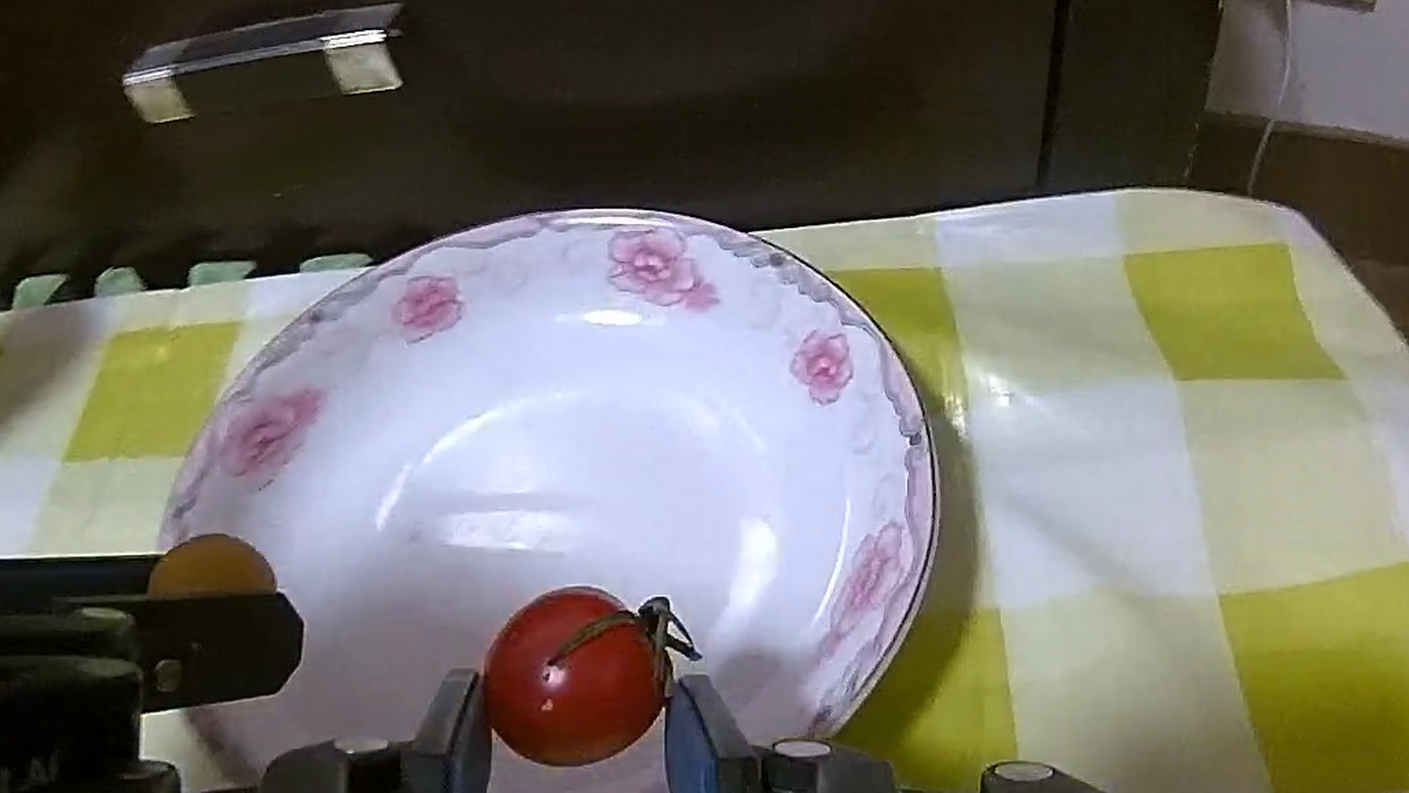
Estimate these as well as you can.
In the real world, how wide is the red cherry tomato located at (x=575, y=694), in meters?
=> about 0.025 meters
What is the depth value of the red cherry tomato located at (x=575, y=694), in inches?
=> about 5.4 inches
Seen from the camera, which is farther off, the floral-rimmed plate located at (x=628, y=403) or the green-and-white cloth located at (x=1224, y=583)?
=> the floral-rimmed plate
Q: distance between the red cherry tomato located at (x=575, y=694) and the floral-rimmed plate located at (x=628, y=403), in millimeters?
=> about 140 millimeters
